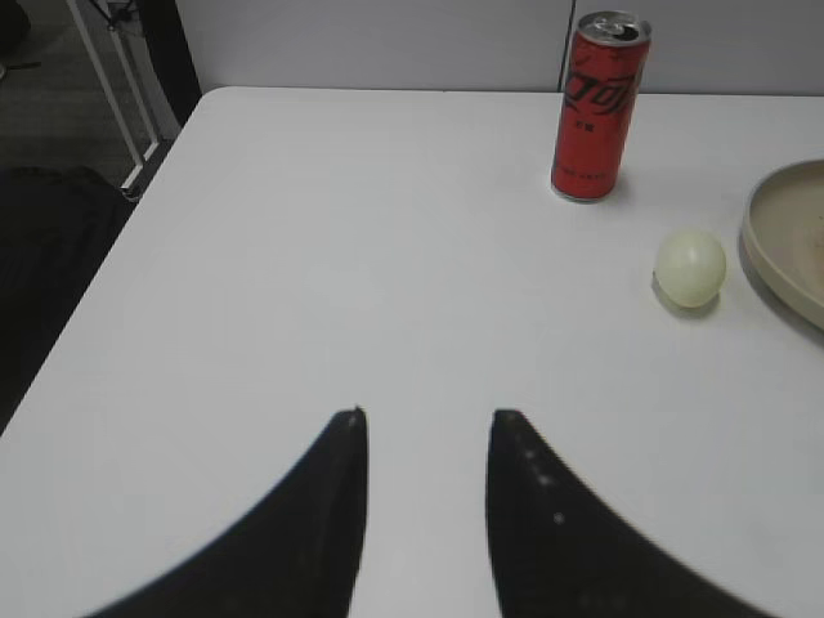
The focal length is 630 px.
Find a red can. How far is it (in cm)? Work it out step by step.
Pixel: (601, 106)
Endpoints: (563, 97), (632, 114)
Span in pixels = √((632 - 563)² + (114 - 97)²) = 71 px
Real span ≈ 5.1 cm
Depth = focal length × real span / span in pixels = 630 × 5.1 / 71 = 45.3 cm
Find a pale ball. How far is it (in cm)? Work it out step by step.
Pixel: (692, 269)
Endpoints: (690, 229), (690, 309)
Span in pixels = 309 - 229 = 80 px
Real span ≈ 5.2 cm
Depth = focal length × real span / span in pixels = 630 × 5.2 / 80 = 41.0 cm
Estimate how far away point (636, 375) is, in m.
0.394
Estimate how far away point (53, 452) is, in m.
0.386
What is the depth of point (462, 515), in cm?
34.0
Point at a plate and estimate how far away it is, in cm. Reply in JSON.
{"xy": [786, 251], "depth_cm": 45.1}
